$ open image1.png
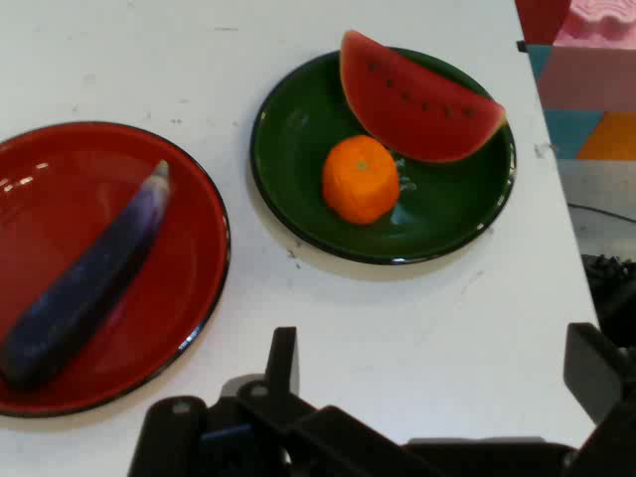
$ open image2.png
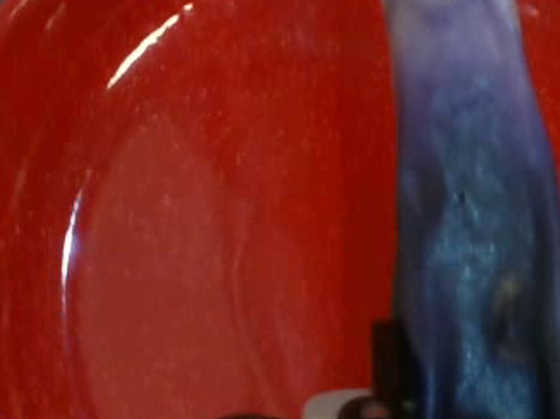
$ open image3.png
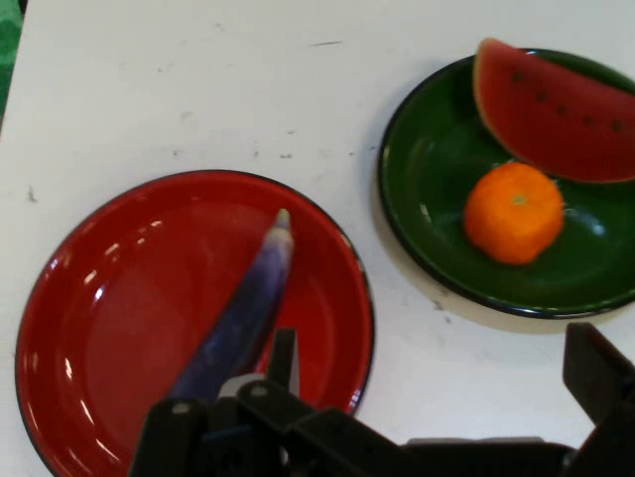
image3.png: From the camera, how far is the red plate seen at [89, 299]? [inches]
17.6
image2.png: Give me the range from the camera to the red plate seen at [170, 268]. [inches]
10.8
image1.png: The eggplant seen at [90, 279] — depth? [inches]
17.3
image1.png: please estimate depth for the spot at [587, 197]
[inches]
55.0
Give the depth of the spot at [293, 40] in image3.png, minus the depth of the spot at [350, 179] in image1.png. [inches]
3.4
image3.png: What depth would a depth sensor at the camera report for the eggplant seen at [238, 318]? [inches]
15.9
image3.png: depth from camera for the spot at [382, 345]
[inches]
16.5
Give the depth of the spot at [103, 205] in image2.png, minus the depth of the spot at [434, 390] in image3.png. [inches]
-4.9
